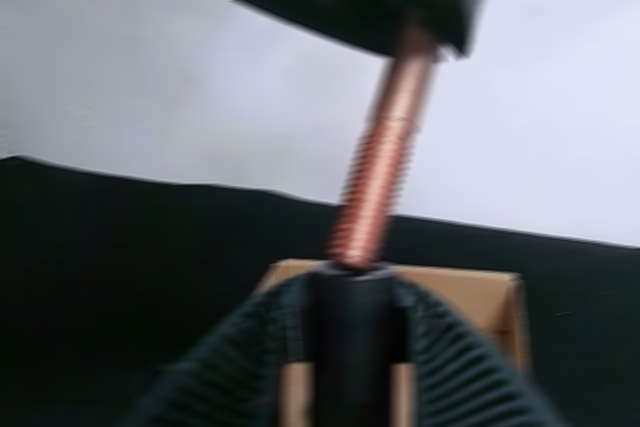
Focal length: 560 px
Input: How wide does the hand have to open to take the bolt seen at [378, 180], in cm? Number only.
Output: 1.1
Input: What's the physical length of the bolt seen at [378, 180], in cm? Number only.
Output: 5.7
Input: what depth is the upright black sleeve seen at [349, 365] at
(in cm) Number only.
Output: 12.2
